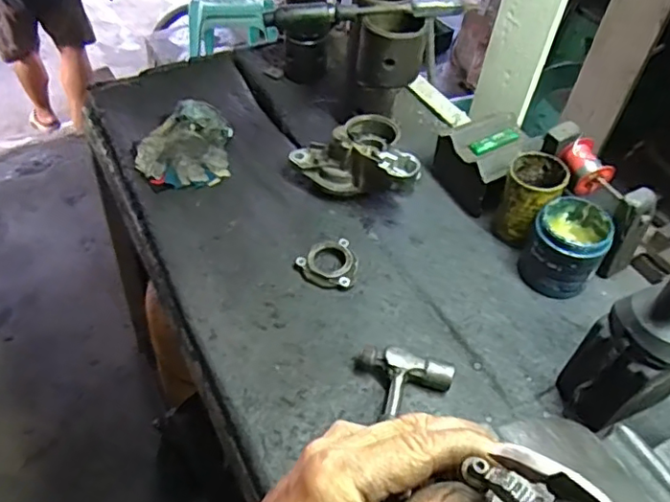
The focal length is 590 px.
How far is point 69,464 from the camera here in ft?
4.381

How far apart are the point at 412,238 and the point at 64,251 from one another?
1381 millimetres

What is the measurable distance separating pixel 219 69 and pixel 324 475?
98.7 cm

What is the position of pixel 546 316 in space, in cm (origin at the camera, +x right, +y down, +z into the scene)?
(27.2, 8.4, 76.8)

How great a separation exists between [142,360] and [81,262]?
1.418 ft

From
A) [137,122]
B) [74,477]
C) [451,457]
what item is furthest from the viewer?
[74,477]

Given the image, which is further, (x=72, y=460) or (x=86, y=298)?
(x=86, y=298)

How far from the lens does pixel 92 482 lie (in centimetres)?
134.4

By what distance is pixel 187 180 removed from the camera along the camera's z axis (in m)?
0.897

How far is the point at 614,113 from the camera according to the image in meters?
1.255

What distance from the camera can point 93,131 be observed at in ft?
3.281

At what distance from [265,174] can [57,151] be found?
1.962 m

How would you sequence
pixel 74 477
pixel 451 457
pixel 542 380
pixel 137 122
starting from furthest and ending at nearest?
1. pixel 74 477
2. pixel 137 122
3. pixel 542 380
4. pixel 451 457

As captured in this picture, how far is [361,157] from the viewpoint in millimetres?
840

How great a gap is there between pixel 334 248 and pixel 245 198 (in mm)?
168

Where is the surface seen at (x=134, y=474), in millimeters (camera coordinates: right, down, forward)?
(-481, 537, 1404)

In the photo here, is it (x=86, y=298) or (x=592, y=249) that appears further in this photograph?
(x=86, y=298)

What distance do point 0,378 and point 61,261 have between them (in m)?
0.403

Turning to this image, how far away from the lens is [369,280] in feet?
2.601

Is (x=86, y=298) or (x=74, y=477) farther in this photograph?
(x=86, y=298)

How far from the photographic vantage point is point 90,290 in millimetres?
1739

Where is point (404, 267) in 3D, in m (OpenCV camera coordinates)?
(0.096, 0.023, 0.811)

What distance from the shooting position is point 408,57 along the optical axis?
80.3 centimetres
